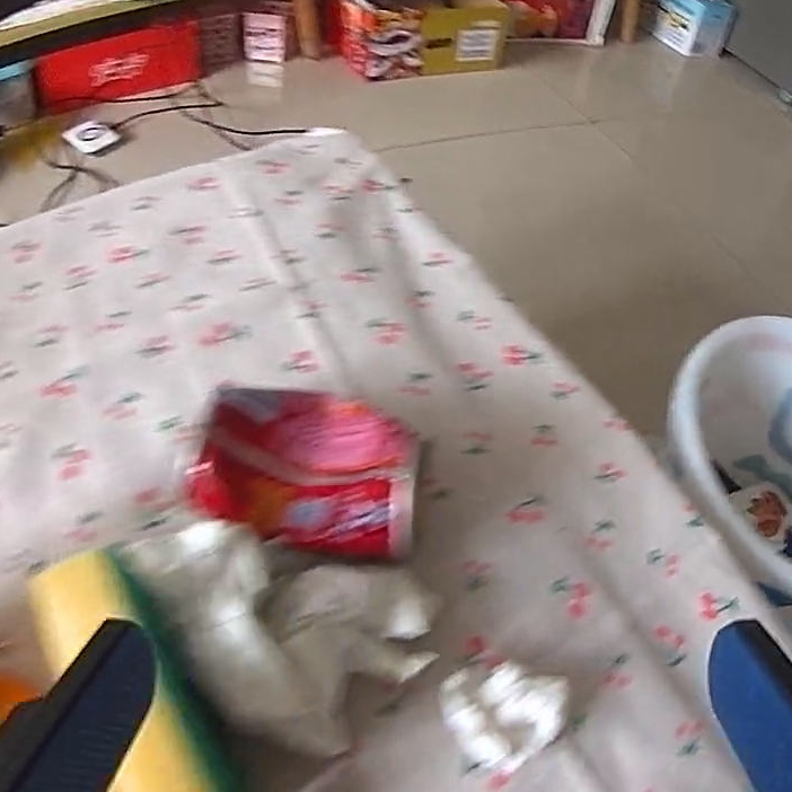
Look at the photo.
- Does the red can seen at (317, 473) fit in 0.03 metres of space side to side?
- No
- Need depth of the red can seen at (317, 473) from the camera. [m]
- 0.245 metres
